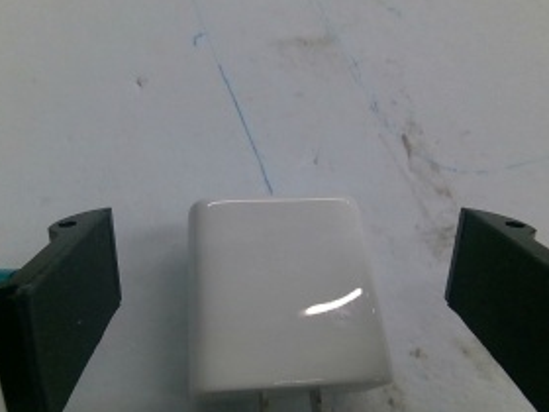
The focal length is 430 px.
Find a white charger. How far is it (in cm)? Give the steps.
Location: (287, 330)
Endpoints: (191, 329), (381, 329)
Size in the image = 381 - 191 = 190 px
Physical size: about 4.4 cm
Distance from the camera = focal length * physical size / size in the image = 430 * 4.4 / 190 = 10.0 cm
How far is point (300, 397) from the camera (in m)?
0.118
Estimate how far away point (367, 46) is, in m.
0.188
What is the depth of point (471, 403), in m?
0.121
